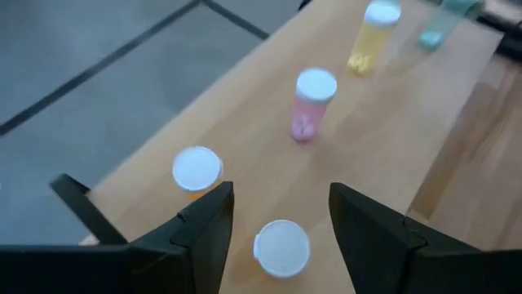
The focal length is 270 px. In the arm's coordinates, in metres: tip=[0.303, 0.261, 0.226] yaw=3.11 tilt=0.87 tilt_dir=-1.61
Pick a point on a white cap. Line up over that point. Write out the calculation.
White cap: at (281, 242)
Where the gripper would land: (282, 215)
Offset right in the image ≈ -0.001 m
Offset up in the image ≈ -0.013 m
Image right, in the arm's axes = (cos(yaw), sin(yaw)) = (cos(3.11), sin(3.11)) = (-1.000, 0.032)
Image up, in the arm's axes = (-sin(yaw), cos(yaw)) = (-0.032, -1.000)
Move = offset right × image right + offset up × image up = -0.001 × (-1.000, 0.032) + (-0.013) × (-0.032, -1.000) = (0.001, 0.013) m
Goal = tip + move = (0.303, 0.261) + (0.001, 0.013) = (0.304, 0.274) m
Distance to move = √(0.001² + 0.013²) = 0.013 m
Lined up before moving (within 0.02 m)? 0.013 < 0.02, so yes
